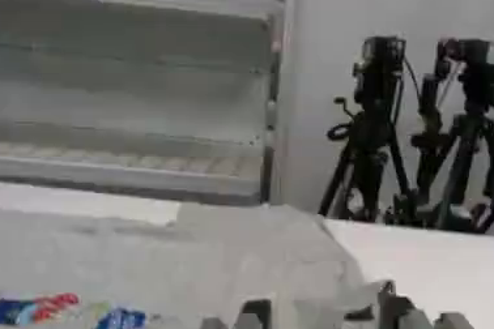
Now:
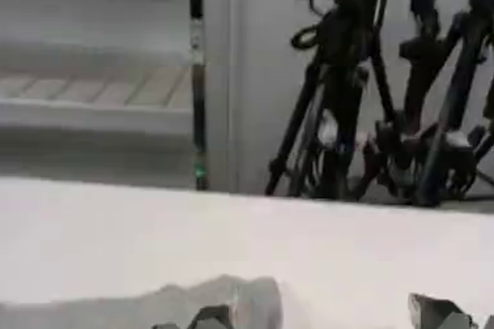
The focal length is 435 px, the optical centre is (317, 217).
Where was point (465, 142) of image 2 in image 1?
[468, 215]
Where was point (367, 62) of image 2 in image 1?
[386, 147]
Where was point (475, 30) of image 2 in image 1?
[469, 127]
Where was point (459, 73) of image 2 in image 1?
[458, 160]
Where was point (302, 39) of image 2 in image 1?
[336, 132]
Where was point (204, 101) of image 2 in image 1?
[270, 176]
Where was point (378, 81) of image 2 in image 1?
[395, 162]
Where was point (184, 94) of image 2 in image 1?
[248, 169]
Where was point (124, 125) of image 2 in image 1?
[206, 188]
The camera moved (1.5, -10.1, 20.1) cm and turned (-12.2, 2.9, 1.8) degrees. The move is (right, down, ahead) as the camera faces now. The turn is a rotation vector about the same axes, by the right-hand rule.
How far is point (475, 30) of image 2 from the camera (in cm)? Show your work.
In image 1: (469, 127)
Lens distortion: small
Without the rotation = (469, 127) rotated by (12.2, -2.9, -1.8) degrees = (450, 22)
Shift in x = 450 − 475 = -25 px
Pixels from centre = 450 − 317 = 133 px
Depth = (focal length × move right − pixels from centre × move ahead) ÷ shift = (435 × 1.5 − 133 × 20.1) ÷ (-25) = (652.5 − 2673.3) ÷ (-25) = -2020.8 ÷ (-25) = 80.8 cm
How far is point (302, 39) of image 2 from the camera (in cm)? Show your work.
In image 1: (336, 132)
Lens distortion: small
Without the rotation = (336, 132) rotated by (12.2, -2.9, -1.8) degrees = (310, 30)
Shift in y = 30 − 39 = -9 px, too small to triangulate
Depth ≈ 95.3 cm
